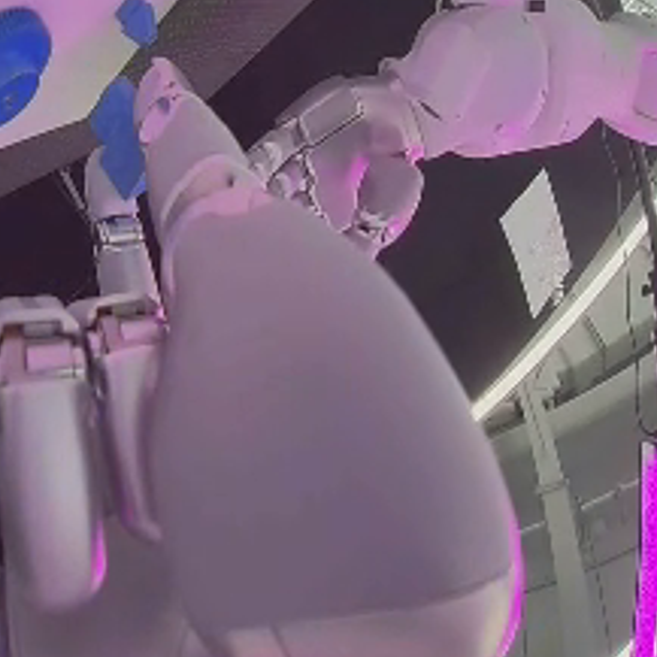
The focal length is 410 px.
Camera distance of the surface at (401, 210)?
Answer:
9.7 inches
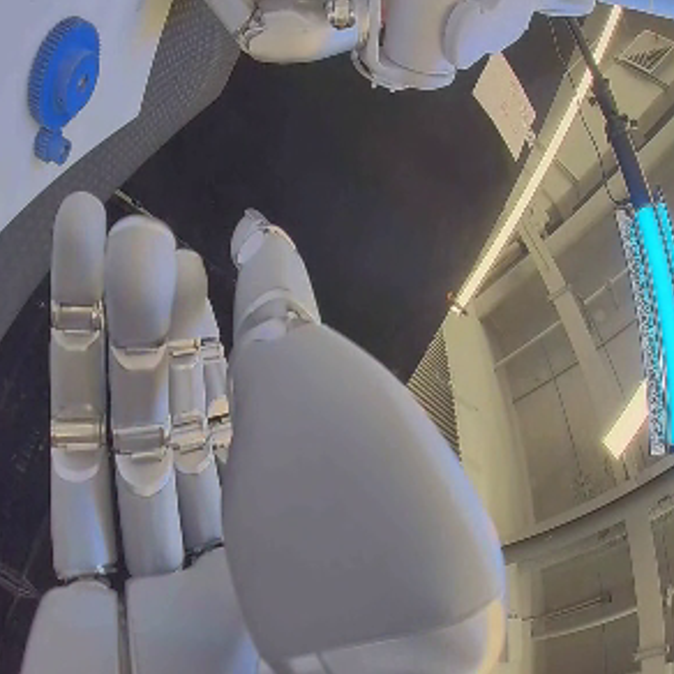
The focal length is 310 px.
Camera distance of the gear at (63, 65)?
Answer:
4.2 inches
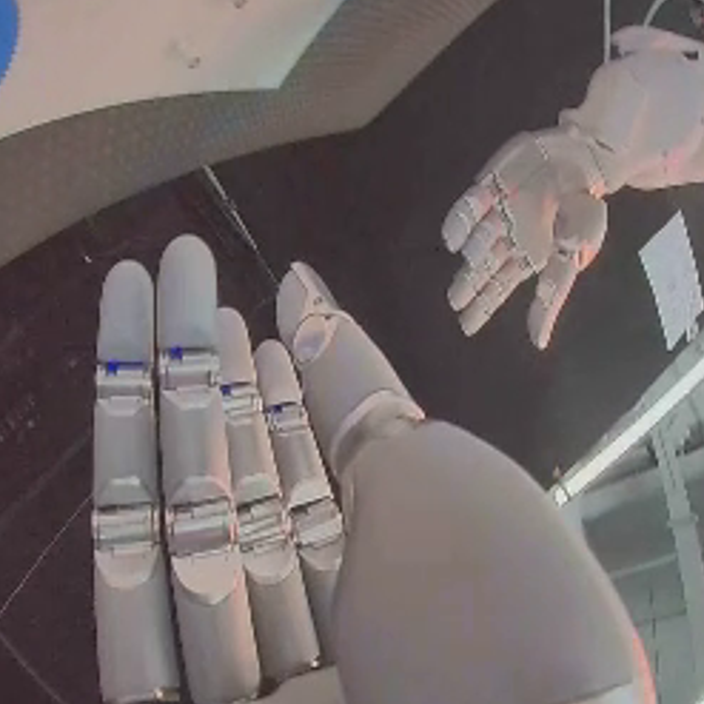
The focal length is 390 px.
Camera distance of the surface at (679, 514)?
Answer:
69.7 inches
